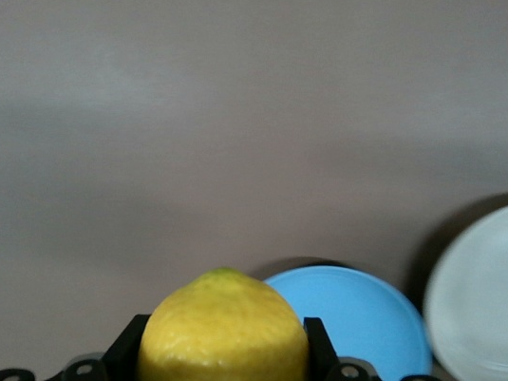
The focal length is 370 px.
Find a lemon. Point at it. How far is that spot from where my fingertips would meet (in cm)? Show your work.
Where the fingertips would meet: at (227, 342), depth ~ 16.4 cm
Lemon: at (223, 356), depth ~ 11.1 cm
Ahead = object depth - fingertip depth = 11.1 - 16.4 = -5.3 cm
Right of the fingertips ~ 0.2 cm
Down from the fingertips ~ -1.6 cm
Total distance = sqrt(ahead**2 + right**2 + down**2) = sqrt((-5.3)**2 + 0.2**2 + (-1.6)**2) = 5.5 cm
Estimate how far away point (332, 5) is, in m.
0.307
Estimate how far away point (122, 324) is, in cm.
37.5
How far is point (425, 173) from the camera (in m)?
0.328
